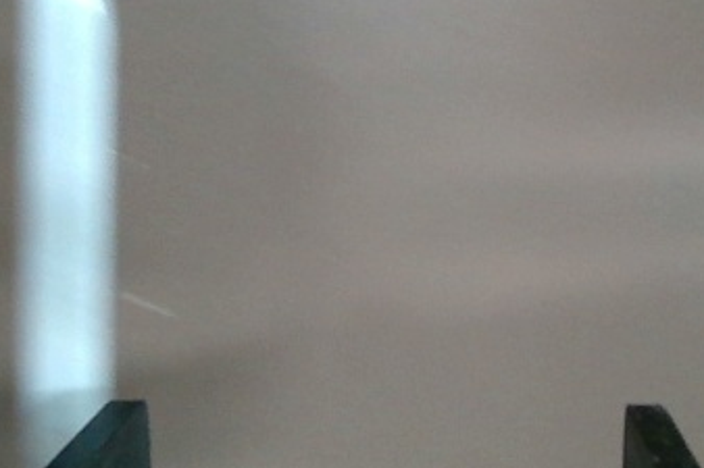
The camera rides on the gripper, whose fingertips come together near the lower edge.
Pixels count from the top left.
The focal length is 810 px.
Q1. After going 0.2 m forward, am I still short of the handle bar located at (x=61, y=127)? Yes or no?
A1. No.

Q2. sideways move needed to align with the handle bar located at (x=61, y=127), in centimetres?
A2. Left by 12.6 cm.

